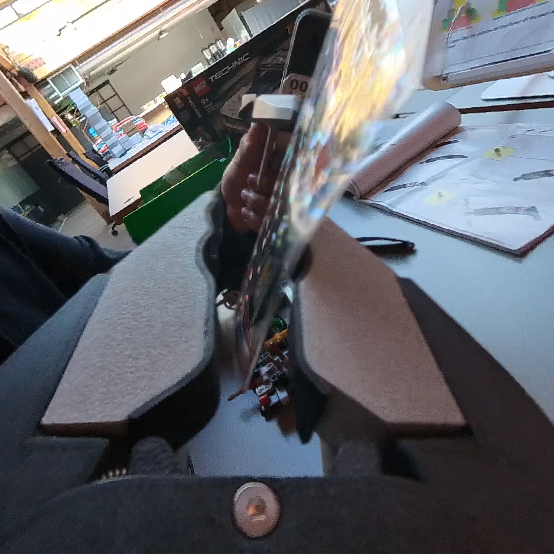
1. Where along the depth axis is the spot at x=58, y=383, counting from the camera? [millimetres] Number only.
69
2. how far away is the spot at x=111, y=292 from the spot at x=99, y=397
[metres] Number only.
0.027
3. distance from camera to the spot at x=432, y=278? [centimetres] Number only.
38.6
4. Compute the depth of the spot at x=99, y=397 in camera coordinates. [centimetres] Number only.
6.8
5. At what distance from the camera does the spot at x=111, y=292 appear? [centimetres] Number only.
8.8
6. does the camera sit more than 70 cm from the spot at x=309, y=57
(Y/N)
N
